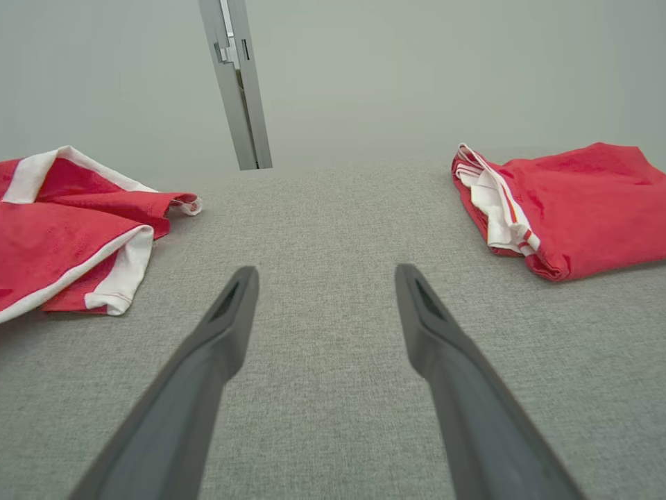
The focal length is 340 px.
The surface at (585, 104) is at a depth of 70.2 cm.
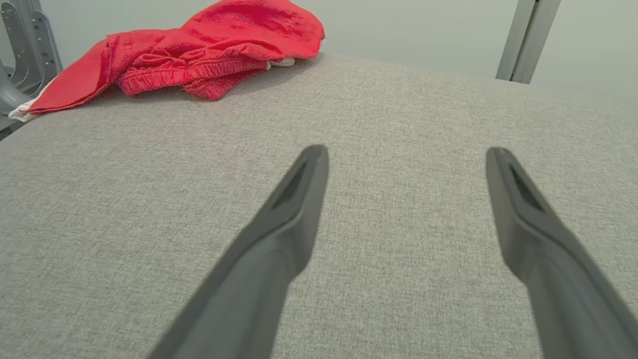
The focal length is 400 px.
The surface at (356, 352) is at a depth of 20.2 cm.
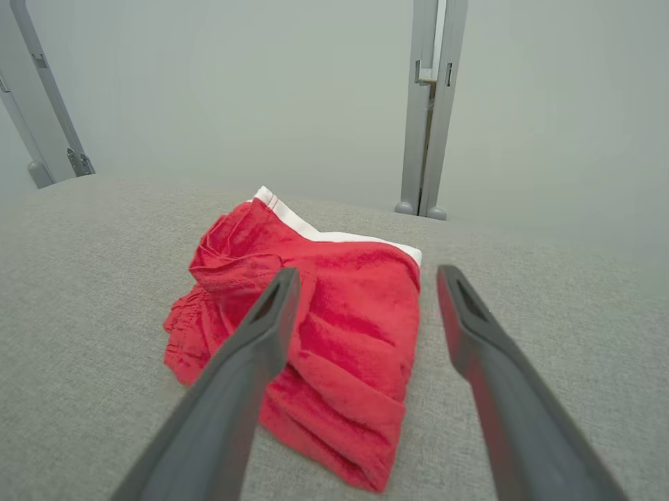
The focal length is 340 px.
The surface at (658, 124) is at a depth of 46.9 cm.
